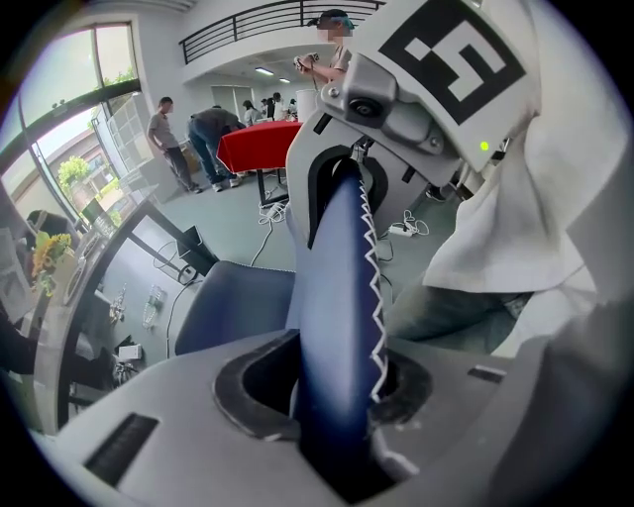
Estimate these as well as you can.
Between point (434, 205) and point (378, 231), the nearer to the camera turns out to be point (378, 231).
Compared with point (419, 225), point (208, 189) is farther from the lens by 0.6 m.
The distance between the lens and point (219, 142) is 1.3 m.
In this image, the depth of point (424, 246) is roughly 1.2 m.
The segment joining point (208, 189) and point (434, 205) has a length of 3.2 m.
The direct distance between point (219, 142) and point (419, 225) works out to 2.4 m.
A string stretched from point (424, 246) to point (233, 248) would measure 1.7 m.
